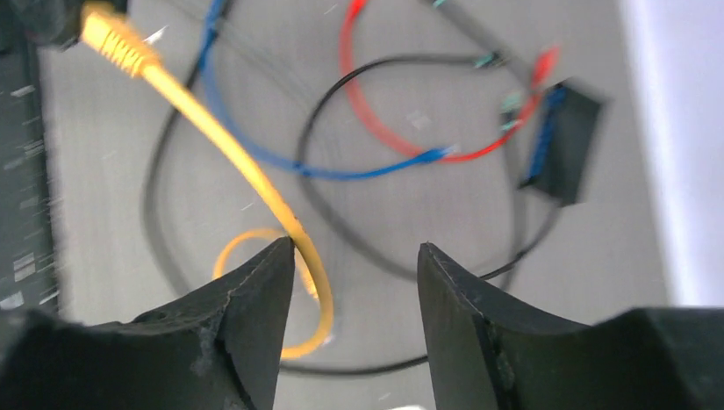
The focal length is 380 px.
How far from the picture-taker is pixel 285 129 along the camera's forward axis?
0.409 meters

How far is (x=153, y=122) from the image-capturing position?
1.245ft

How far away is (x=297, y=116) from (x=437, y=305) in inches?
13.44

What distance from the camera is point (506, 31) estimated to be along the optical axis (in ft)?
1.578

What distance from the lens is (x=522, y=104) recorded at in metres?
0.477

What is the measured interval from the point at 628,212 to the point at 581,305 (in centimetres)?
14.3

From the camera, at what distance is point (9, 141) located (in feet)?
1.144

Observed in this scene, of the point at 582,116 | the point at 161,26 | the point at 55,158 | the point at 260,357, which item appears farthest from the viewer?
the point at 582,116

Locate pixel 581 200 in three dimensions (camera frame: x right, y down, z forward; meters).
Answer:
(0.282, -0.006, 0.486)

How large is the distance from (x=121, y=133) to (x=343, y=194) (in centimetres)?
23.0

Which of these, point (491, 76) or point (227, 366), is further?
point (491, 76)

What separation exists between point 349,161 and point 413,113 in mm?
97

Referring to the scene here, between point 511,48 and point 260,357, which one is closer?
point 260,357

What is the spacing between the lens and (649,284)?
1.637ft

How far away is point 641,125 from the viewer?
518mm

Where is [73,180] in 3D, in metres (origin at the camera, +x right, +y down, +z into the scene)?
(-0.277, -0.024, 0.360)

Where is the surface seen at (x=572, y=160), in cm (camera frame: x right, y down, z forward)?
(25.4, -5.4, 45.6)

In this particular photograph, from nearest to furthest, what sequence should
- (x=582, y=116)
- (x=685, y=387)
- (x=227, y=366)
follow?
(x=685, y=387) < (x=227, y=366) < (x=582, y=116)

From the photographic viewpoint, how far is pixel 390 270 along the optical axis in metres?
0.423

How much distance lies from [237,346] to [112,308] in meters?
0.356

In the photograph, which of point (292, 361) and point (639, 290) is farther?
point (639, 290)

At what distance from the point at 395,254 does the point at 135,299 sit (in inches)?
10.48

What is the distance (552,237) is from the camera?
18.59 inches
